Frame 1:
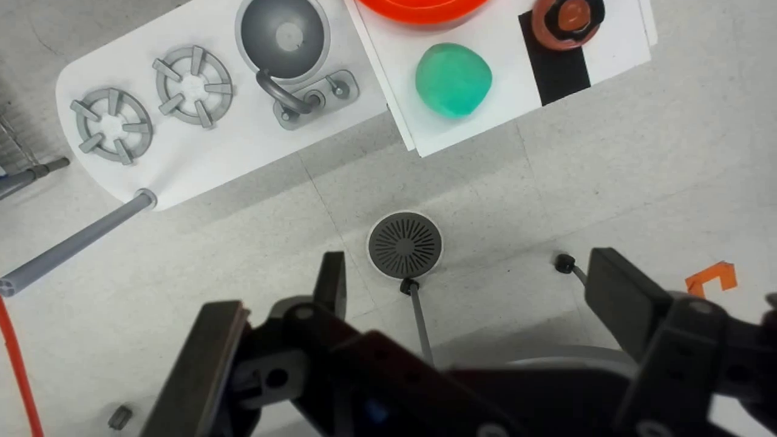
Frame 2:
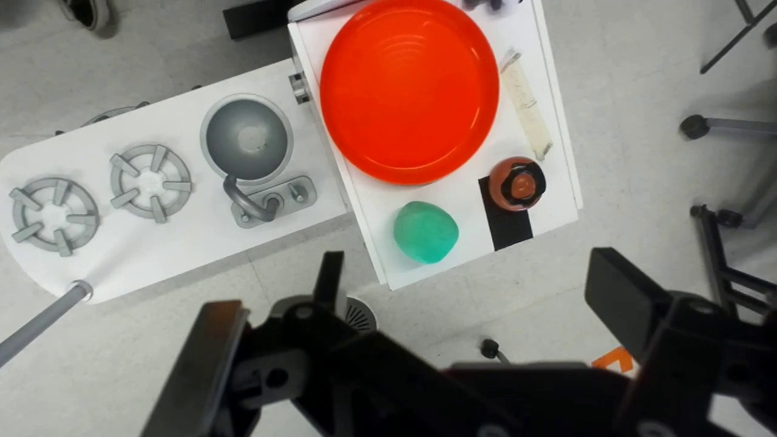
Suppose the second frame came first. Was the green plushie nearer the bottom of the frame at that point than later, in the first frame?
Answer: yes
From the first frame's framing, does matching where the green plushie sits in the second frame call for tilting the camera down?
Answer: no
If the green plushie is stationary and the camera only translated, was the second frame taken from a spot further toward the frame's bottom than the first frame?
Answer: no
